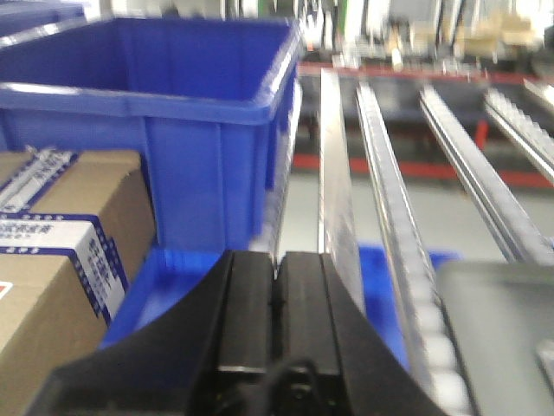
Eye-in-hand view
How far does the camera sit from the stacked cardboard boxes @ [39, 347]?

25.0 cm.

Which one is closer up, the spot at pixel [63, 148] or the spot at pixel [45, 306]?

The spot at pixel [45, 306].

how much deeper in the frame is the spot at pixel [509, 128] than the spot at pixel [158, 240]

39.8 cm.

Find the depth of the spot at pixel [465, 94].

98.8 cm.

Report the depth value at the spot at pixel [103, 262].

33.2 cm.

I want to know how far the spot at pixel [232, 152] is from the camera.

37.2 cm.

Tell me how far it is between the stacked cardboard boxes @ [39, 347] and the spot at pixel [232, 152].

20.1 cm.

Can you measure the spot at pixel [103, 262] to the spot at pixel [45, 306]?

7.8 cm.

